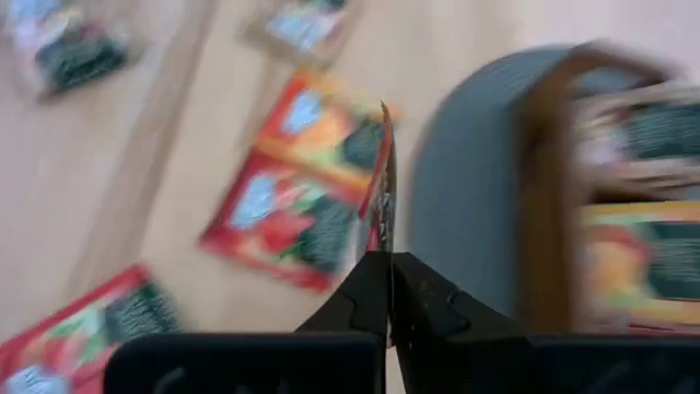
[request] Could you check which is nearer to the camera, the point at [91, 286] or the point at [533, 60]?
[reply] The point at [91, 286]
[request] At what distance from the camera does the point at [350, 78] appear, in centimetres? Write numbers in words.
[reply] Twenty-five centimetres
[request] Of the point at [392, 117] and the point at [267, 351], which sits deeper in the scene?
[reply] The point at [392, 117]
[request] Need depth of the point at [658, 148] from the camera. Give it in centimetres. Write numbers in words.
[reply] Twenty-one centimetres
[request] What's the depth to the point at [370, 306], in centimetres? Write numbers in words.
[reply] Seven centimetres
[request] How far do you reckon the point at [267, 351] is from the point at [392, 117], in centimetres? Write numbers in words.
[reply] Twenty-two centimetres
